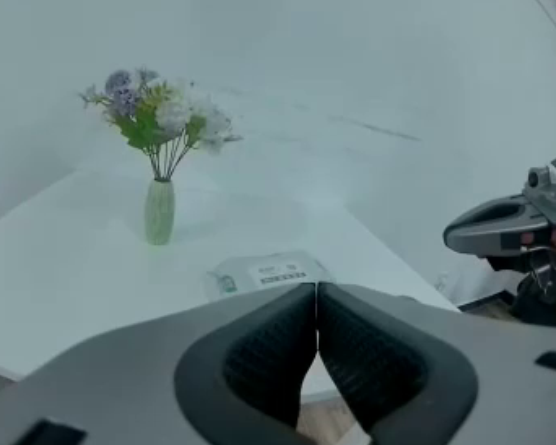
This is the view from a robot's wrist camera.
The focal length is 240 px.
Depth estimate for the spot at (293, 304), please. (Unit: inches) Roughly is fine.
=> 4 inches or so.
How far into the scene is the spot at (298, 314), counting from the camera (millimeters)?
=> Roughly 101 millimeters.
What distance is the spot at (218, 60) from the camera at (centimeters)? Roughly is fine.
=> Approximately 63 centimeters.
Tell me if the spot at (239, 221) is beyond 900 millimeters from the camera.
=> nope
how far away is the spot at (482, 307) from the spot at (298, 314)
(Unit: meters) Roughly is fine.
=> roughly 2.55 meters
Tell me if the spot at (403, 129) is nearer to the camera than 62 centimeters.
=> nope
